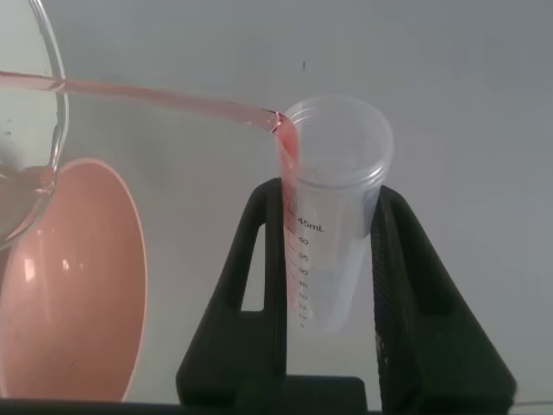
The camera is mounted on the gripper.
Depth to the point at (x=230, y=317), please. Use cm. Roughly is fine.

8 centimeters

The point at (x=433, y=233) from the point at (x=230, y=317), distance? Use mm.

286 millimeters

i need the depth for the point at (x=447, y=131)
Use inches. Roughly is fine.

12 inches

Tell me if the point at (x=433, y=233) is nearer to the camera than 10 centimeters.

no

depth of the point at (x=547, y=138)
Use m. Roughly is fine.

0.31 meters

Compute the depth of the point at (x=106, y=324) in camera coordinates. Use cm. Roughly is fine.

26 centimeters

